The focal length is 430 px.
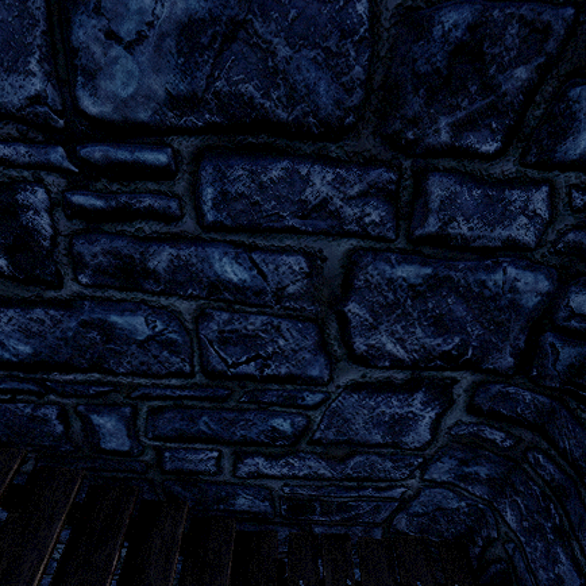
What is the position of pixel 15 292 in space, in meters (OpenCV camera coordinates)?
(-1.42, -0.01, 2.26)

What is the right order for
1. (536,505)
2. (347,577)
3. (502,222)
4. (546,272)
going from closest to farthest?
(502,222) → (546,272) → (536,505) → (347,577)

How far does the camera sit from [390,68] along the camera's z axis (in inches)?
62.1

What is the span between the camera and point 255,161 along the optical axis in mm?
1808

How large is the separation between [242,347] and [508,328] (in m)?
1.49

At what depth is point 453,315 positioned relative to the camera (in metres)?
2.32

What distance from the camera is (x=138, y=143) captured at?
1772 mm

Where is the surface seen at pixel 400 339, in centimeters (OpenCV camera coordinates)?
(61, 26, 243)

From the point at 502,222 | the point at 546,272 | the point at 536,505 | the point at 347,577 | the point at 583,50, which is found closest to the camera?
the point at 583,50

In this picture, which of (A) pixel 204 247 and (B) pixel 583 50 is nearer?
(B) pixel 583 50

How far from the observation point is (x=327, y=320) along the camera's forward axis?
2354mm

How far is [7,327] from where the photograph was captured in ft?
7.91

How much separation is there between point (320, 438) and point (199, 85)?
2.32 m

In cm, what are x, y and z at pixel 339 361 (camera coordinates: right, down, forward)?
(27, 39, 255)

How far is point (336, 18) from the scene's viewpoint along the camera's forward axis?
1480mm

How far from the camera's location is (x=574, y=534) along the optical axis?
2.56m

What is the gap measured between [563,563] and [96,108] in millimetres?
3495

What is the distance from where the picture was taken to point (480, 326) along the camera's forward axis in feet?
7.76

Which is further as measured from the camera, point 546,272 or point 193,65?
point 546,272

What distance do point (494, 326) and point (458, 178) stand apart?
940mm

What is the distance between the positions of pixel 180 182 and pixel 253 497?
2.65m

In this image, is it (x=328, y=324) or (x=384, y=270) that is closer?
(x=384, y=270)

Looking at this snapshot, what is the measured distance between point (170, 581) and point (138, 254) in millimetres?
2151
